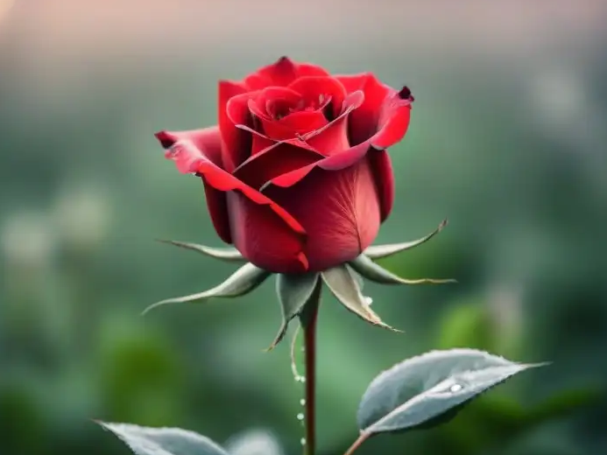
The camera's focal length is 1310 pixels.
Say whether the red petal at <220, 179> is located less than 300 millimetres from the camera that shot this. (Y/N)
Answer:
N
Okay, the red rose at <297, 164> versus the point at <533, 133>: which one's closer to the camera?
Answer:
red rose at <297, 164>
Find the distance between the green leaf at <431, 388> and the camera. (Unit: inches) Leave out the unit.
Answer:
15.7
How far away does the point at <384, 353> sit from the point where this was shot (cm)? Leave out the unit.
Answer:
54.7
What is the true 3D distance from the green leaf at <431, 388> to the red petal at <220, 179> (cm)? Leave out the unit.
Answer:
9.8
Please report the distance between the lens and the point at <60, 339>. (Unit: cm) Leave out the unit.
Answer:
56.9
